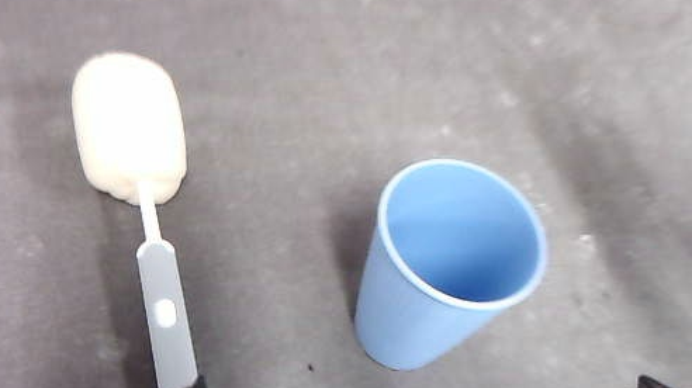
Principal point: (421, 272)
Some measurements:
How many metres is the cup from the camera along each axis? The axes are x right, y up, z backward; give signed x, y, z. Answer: 0.021, 0.013, -0.362
